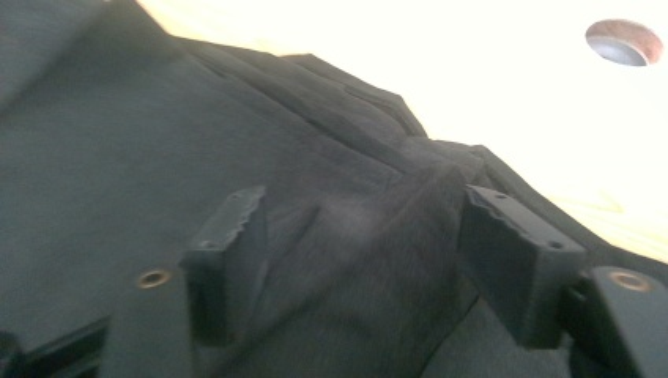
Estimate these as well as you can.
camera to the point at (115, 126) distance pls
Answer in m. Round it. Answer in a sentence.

In camera coordinates, the point at (115, 126) has a depth of 0.22m.

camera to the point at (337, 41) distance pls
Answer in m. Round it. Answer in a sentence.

In camera coordinates, the point at (337, 41) has a depth of 0.25m.

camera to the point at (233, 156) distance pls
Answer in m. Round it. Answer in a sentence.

In camera coordinates, the point at (233, 156) has a depth of 0.20m.

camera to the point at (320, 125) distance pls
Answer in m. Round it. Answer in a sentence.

In camera coordinates, the point at (320, 125) has a depth of 0.20m.

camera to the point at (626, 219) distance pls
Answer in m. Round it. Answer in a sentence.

In camera coordinates, the point at (626, 219) has a depth of 0.18m.

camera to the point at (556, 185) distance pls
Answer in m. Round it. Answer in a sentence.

In camera coordinates, the point at (556, 185) has a depth of 0.19m.

